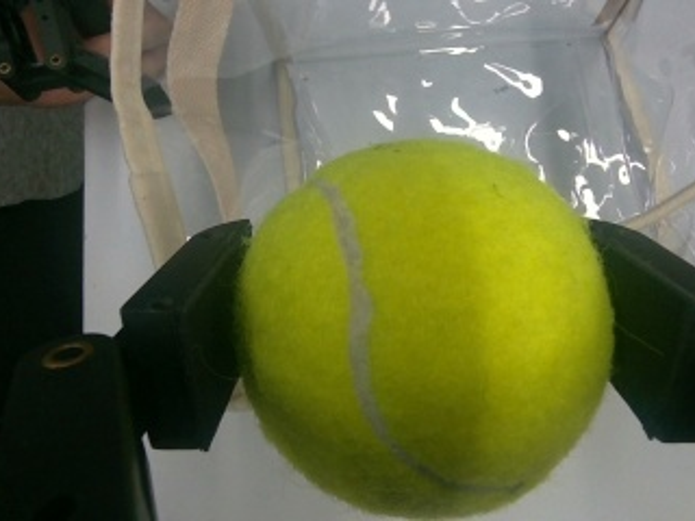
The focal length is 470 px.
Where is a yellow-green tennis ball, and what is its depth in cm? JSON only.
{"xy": [426, 313], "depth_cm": 6.8}
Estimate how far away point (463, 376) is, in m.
0.066
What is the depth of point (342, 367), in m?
0.068
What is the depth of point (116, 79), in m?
0.142
